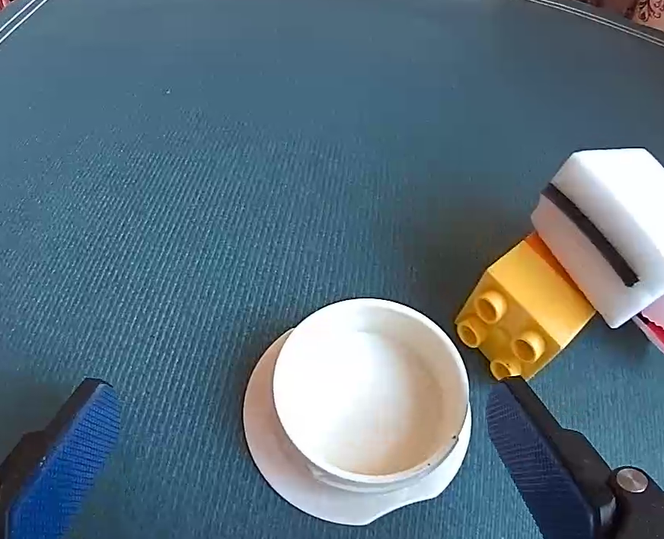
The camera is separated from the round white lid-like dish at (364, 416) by 11cm.
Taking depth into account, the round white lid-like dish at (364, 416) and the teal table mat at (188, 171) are 12cm apart.
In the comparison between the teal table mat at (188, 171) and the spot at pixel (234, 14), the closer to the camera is the teal table mat at (188, 171).
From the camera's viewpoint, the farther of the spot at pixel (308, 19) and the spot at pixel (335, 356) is the spot at pixel (308, 19).
